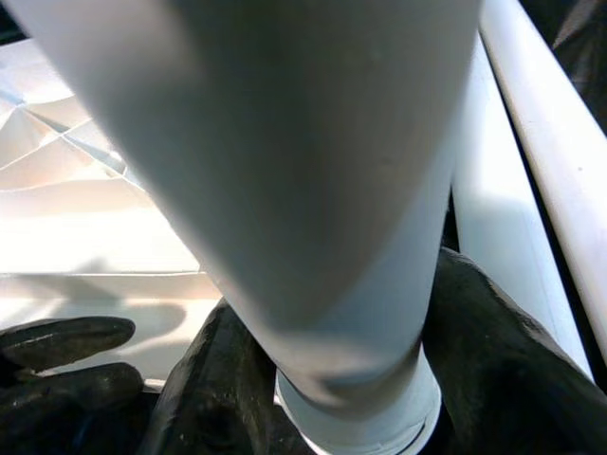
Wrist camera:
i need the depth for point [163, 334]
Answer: Around 22.4 centimeters.
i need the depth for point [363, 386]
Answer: Around 7.2 centimeters.
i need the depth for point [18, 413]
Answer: Around 15.1 centimeters.
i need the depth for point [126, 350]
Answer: Around 22.1 centimeters.
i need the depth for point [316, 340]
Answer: Around 6.2 centimeters.
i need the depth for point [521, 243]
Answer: Around 17.1 centimeters.
